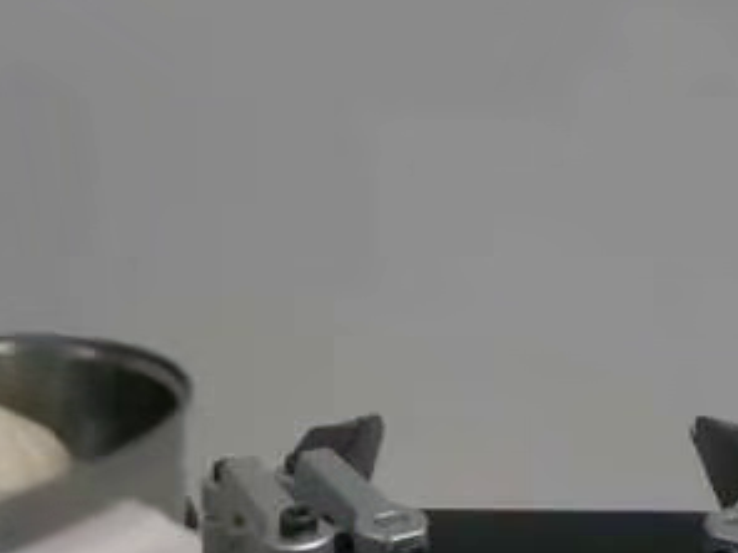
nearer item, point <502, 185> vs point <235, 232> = point <502, 185>
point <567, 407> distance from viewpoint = 0.539 metres
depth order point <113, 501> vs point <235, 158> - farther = point <235, 158>
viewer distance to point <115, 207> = 0.704 metres
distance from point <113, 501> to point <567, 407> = 0.312 metres
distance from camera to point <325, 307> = 0.620 metres
